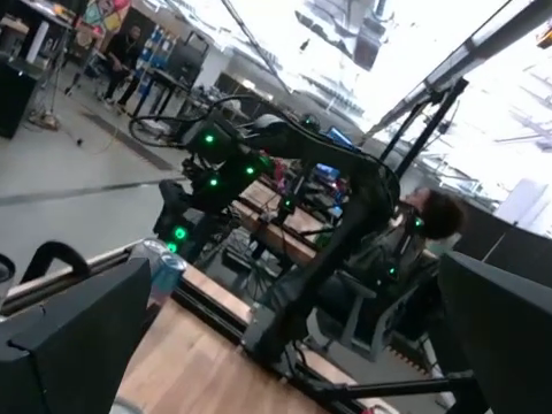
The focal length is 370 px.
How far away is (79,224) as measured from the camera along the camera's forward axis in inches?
103.63

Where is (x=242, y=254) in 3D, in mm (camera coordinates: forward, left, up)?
(3032, 282, -390)

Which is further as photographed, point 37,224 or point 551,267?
point 551,267

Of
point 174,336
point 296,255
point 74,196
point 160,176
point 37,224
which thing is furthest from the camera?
point 160,176

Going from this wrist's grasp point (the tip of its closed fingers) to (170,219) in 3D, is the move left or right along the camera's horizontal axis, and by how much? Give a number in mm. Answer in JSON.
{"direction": "left", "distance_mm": 170}

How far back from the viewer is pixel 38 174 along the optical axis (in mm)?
2955

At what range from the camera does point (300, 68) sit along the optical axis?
17.075ft

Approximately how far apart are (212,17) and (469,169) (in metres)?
4.038

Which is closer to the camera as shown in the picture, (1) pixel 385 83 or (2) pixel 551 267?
(2) pixel 551 267

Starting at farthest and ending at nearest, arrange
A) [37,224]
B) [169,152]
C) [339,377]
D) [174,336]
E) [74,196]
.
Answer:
[169,152] → [74,196] → [37,224] → [339,377] → [174,336]

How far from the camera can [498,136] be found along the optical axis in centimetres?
467.3

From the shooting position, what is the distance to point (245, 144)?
566 millimetres

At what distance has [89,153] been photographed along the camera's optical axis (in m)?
3.979

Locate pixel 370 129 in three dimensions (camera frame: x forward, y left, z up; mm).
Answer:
(5028, -1247, 1028)

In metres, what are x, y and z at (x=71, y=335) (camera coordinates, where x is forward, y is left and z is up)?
(0.067, 0.038, -0.024)

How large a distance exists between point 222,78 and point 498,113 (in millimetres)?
3626

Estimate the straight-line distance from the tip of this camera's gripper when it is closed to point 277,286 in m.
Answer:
0.690

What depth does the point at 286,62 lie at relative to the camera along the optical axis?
522.3 cm

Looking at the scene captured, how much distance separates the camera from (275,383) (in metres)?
0.737

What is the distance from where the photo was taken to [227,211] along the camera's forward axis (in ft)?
2.192

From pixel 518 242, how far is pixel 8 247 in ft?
14.576

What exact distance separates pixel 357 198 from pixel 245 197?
1.413 metres

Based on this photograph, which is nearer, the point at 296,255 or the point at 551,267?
the point at 296,255

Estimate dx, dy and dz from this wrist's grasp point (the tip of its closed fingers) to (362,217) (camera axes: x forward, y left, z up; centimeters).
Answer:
(57.6, -15.3, 0.0)

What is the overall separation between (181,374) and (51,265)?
0.306m

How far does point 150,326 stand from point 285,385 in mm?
305

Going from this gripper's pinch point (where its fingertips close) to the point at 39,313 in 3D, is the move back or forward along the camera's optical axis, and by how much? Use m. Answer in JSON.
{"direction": "back", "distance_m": 0.041}
